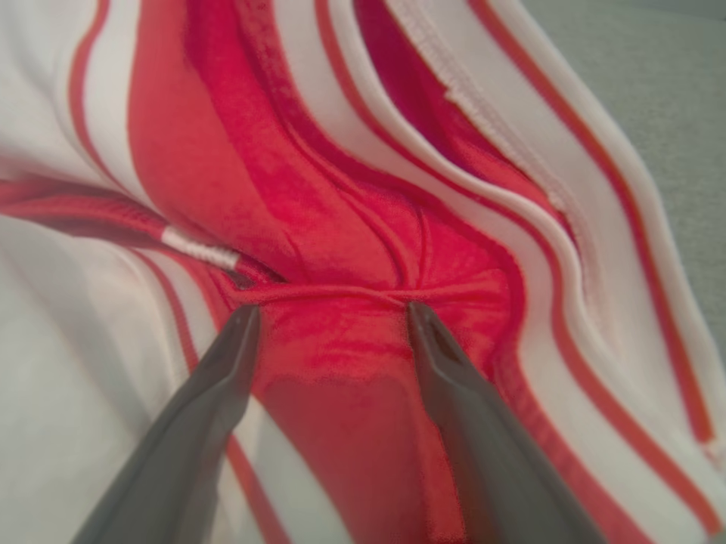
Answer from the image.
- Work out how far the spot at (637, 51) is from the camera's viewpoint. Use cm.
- 18.8 centimeters
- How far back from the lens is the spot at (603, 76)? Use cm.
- 17.4 centimeters
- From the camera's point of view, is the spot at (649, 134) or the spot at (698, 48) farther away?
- the spot at (698, 48)
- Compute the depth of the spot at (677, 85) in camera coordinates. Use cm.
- 17.6 centimeters
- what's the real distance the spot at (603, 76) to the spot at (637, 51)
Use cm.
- 3.7 centimeters
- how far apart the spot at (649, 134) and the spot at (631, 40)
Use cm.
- 7.7 centimeters
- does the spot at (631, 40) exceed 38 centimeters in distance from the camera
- nope
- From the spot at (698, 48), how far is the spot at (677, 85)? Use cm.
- 4.8 centimeters
